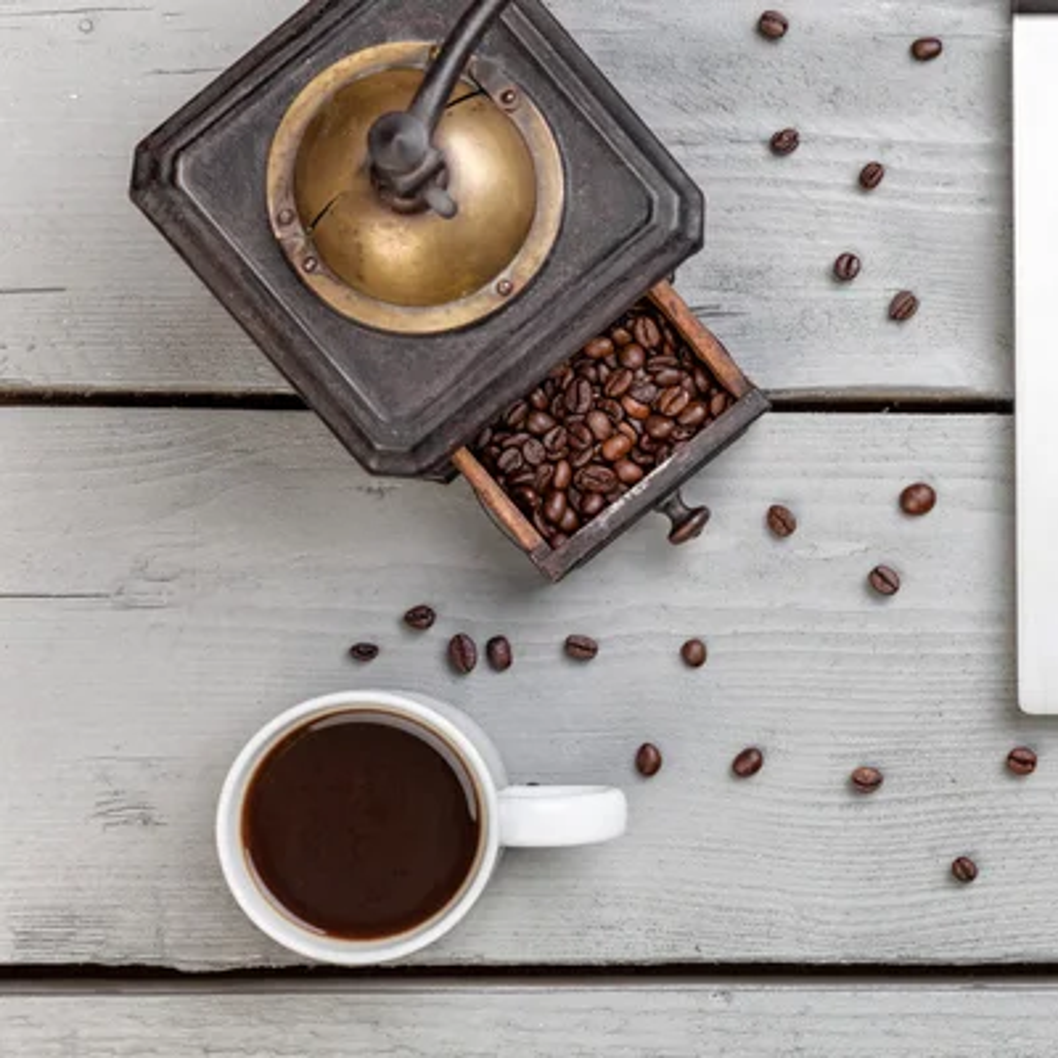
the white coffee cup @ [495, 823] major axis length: 12.1 centimetres
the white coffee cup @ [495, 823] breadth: 7.8 centimetres
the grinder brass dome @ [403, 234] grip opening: 8.3 centimetres
